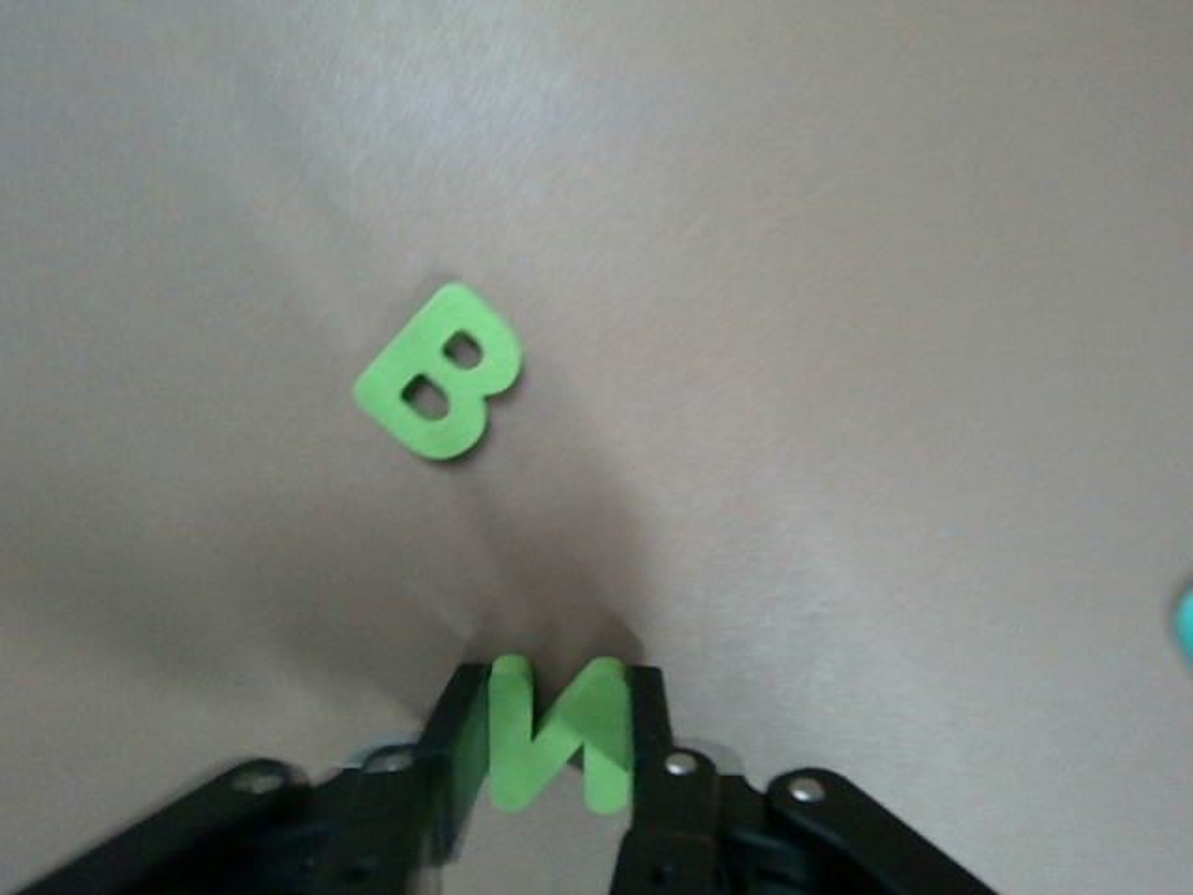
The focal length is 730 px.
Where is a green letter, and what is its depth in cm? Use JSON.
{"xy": [457, 312], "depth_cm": 13.8}
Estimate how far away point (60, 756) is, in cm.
14.9
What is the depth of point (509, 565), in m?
0.153
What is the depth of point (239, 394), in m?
0.143
